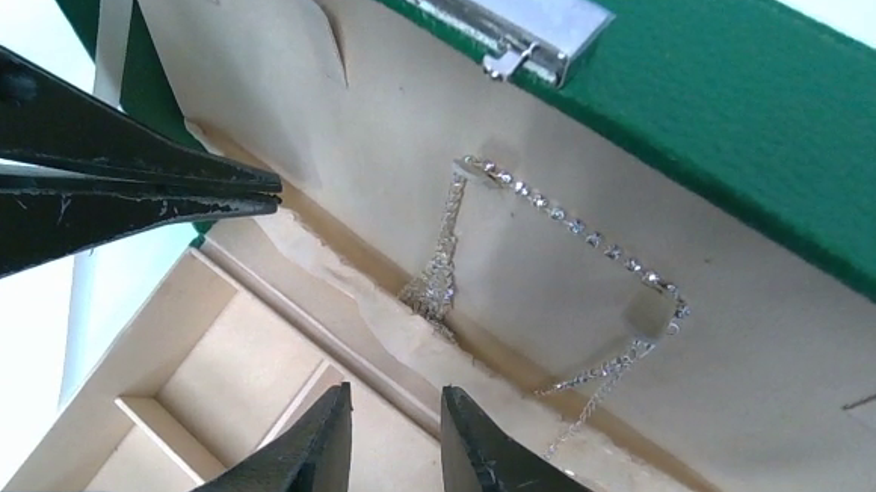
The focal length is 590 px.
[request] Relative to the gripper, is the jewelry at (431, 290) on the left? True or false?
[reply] false
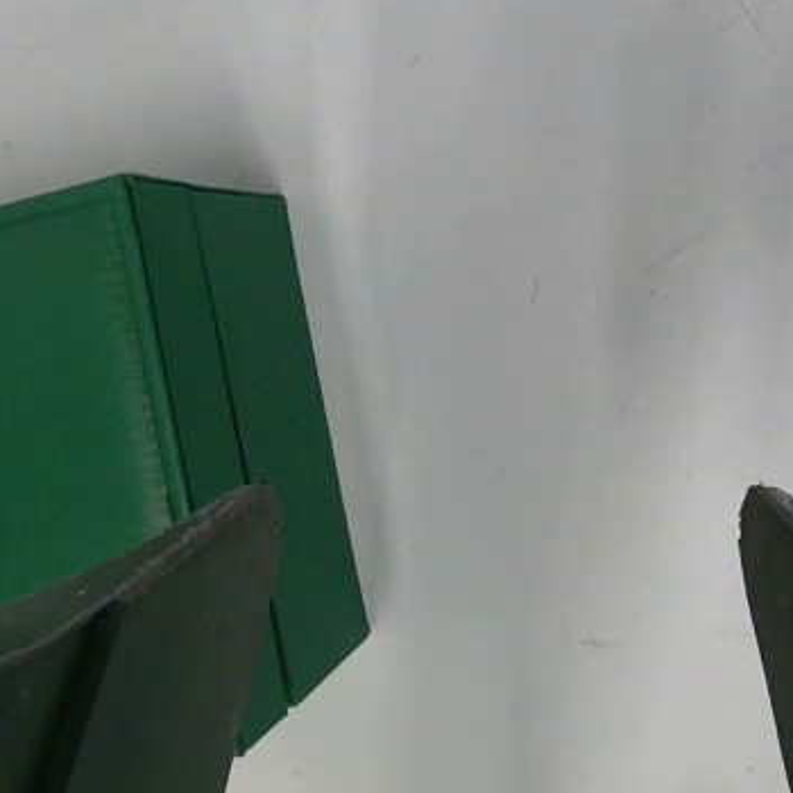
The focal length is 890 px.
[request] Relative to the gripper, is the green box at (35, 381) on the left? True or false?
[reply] true
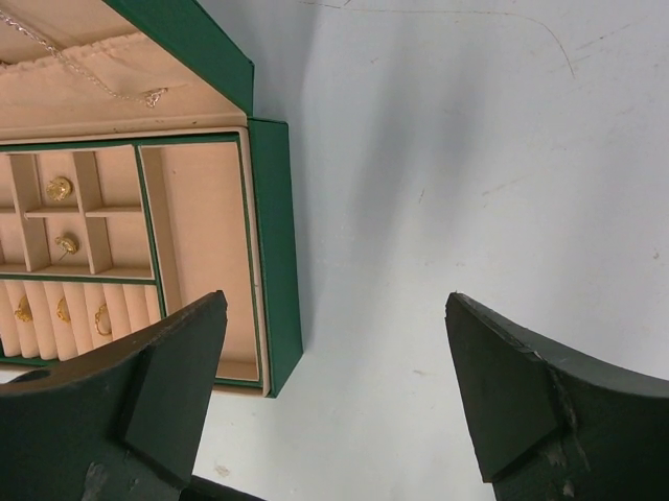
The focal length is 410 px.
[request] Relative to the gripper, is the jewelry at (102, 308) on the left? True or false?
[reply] true
